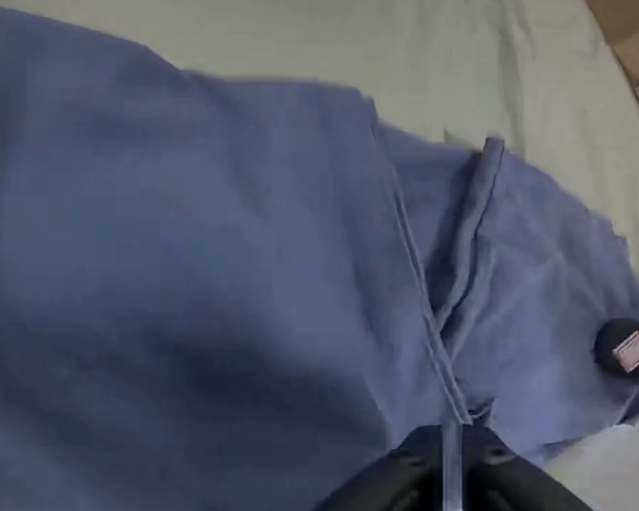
Depth estimate for the spot at column 431, row 351, please. Answer in centimetres.
14.4
Find the distance between the spot at column 136, row 56 and the camera. Answer in centimetres.
13.3
I'd like to know the distance between the spot at column 431, row 351 and the spot at column 382, row 403. Answer in centimetres.
2.8
Is the spot at column 327, row 35 at a shallower depth than the spot at column 159, row 185?
Nope
Next, the distance between the spot at column 327, row 35 and the spot at column 502, row 111. Answer in centimetres.
13.7
